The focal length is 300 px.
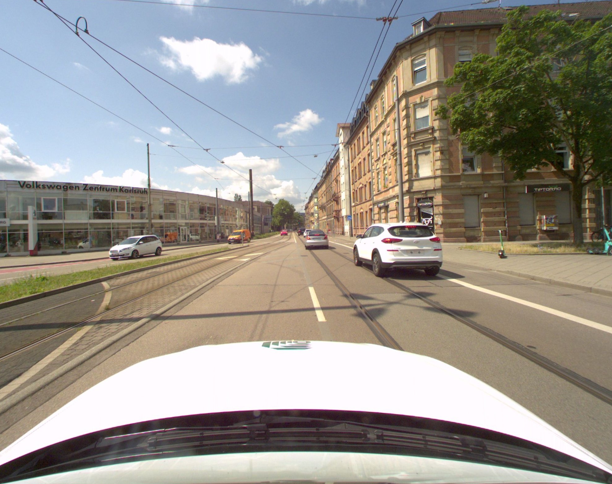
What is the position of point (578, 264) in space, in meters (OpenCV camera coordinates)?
(8.62, 0.67, 10.31)

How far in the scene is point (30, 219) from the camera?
25.6 m

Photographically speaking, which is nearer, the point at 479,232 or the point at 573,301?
the point at 573,301

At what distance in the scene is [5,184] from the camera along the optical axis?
85.9 ft

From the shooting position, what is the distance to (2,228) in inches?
1065

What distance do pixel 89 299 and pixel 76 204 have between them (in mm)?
33693

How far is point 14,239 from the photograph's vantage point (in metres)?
31.0

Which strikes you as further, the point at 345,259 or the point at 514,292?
the point at 345,259

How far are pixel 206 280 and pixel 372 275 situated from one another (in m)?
5.10

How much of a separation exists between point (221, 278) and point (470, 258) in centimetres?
1020

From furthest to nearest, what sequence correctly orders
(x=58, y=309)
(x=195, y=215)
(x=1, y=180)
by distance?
(x=195, y=215) → (x=1, y=180) → (x=58, y=309)

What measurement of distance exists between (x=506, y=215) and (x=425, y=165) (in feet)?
21.8

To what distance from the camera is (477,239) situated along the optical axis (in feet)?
74.7

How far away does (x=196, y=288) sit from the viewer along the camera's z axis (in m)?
7.61

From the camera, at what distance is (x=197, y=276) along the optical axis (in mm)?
9824

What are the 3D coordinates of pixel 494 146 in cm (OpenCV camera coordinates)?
(977, -496, 1627)

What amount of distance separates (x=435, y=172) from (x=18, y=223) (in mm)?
37781

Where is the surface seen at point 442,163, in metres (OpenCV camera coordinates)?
(9.80, -5.69, 22.34)

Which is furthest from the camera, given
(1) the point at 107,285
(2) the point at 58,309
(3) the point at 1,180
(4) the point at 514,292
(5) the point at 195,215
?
(5) the point at 195,215

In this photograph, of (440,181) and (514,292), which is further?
(440,181)

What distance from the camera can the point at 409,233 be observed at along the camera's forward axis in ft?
31.2

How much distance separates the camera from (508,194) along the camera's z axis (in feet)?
75.0

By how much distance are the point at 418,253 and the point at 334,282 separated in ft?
7.73
